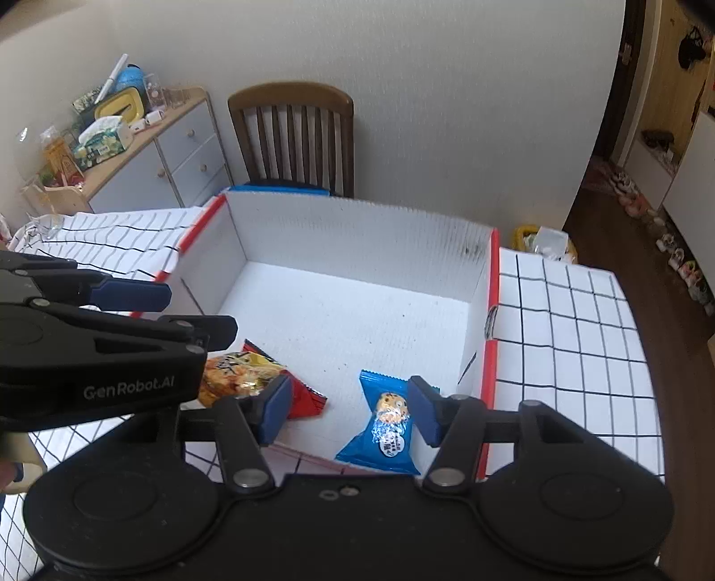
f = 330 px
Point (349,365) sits 31.1 centimetres from the camera.
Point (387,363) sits 31.1 centimetres from the camera.
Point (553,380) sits 28.5 centimetres from the camera.
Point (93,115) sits 61.3 centimetres from the camera.
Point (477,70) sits 70.1 centimetres from the camera.
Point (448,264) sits 31.1 centimetres from the camera.
